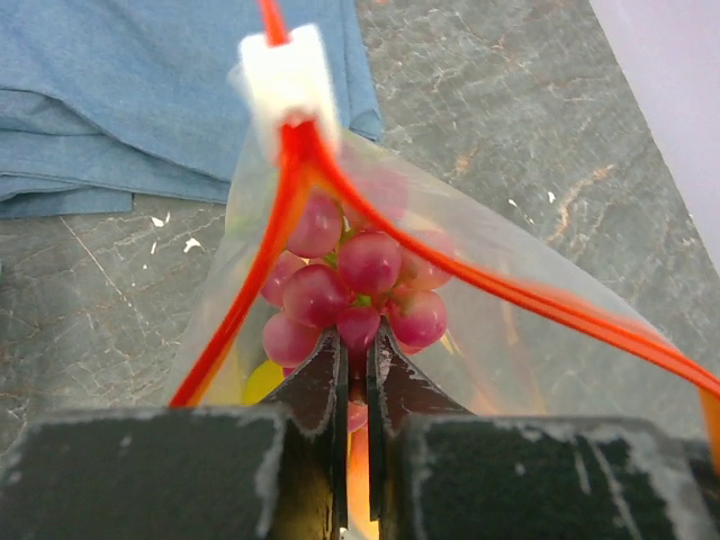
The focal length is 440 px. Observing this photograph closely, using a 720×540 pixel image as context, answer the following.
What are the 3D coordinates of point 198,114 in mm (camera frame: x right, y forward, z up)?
(-108, 279, 99)

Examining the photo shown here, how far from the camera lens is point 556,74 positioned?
45.4 centimetres

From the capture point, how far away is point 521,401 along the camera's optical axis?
33.9 centimetres

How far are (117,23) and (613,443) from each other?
34.2 cm

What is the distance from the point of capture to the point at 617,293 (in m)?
0.403

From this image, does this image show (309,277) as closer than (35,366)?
Yes

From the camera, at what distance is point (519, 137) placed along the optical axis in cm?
41.1

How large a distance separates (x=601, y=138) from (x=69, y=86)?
0.462 metres

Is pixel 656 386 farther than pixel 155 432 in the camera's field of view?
Yes

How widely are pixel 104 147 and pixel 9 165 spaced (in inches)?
1.83

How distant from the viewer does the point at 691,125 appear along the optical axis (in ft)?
1.570

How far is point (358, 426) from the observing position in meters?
0.129

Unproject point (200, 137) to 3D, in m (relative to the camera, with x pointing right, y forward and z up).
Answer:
(-0.106, 0.278, 0.084)

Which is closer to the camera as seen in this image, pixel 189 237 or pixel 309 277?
pixel 309 277

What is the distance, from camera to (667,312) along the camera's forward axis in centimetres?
42.2

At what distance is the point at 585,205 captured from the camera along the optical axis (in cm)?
41.9

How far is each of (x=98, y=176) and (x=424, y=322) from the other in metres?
0.223

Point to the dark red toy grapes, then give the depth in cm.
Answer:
(339, 276), 12.4 cm
